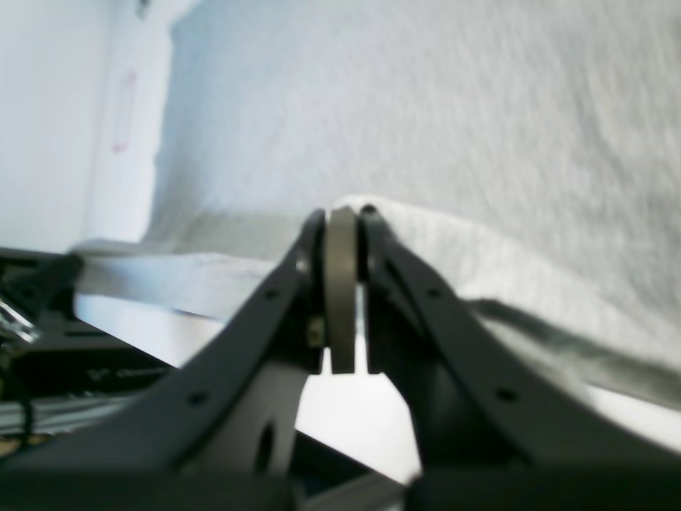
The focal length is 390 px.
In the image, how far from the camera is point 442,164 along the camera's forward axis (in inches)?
9.71

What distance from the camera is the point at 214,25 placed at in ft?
1.769

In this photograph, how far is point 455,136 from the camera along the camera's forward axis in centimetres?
24.2

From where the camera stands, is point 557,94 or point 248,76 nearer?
point 557,94

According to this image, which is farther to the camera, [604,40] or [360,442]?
[360,442]

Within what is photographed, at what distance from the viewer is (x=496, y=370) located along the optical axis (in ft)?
0.202

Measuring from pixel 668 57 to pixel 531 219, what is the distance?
3.54 inches

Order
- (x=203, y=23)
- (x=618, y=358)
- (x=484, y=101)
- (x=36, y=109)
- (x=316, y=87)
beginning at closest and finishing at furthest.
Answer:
(x=618, y=358) → (x=484, y=101) → (x=316, y=87) → (x=203, y=23) → (x=36, y=109)

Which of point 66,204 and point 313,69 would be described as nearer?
point 313,69

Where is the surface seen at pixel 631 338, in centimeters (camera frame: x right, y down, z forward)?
(12.5, 3.6, 16.1)

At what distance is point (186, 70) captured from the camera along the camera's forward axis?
0.596m

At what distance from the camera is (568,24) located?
0.201 m

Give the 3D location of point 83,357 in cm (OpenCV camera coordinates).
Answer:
(-96.8, 38.4, 149.6)

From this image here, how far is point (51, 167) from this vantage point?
36.34 inches

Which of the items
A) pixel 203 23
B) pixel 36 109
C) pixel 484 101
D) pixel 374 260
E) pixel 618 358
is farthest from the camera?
pixel 36 109

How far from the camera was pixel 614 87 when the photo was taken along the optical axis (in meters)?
0.181

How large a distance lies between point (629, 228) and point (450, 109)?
126 millimetres

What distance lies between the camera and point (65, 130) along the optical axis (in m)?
0.924

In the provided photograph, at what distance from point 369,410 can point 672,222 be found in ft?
0.676

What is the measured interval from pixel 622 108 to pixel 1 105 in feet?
3.651

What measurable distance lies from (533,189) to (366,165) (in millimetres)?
131

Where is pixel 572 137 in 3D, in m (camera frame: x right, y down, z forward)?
(0.118, -0.060, 0.193)

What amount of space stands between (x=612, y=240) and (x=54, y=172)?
111.0cm
